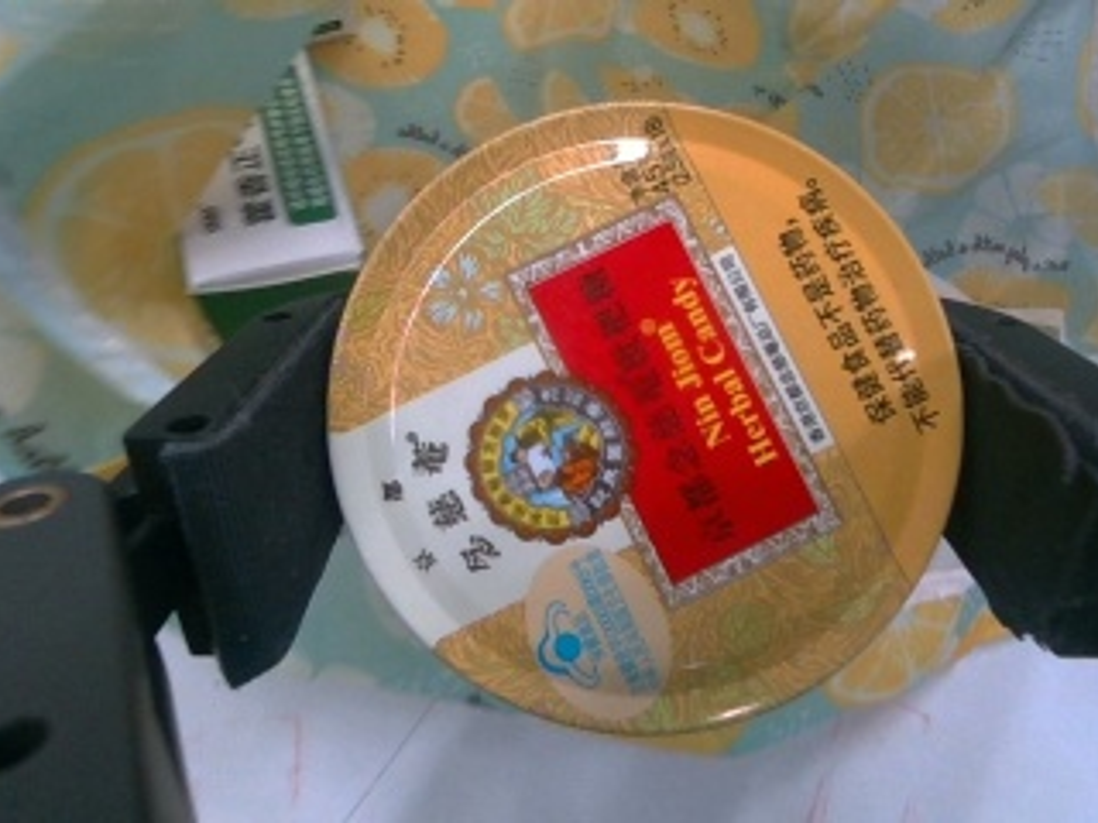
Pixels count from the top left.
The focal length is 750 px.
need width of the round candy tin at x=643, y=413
7.1 cm, roughly.
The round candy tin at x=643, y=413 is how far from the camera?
Estimated at 8.2 cm.
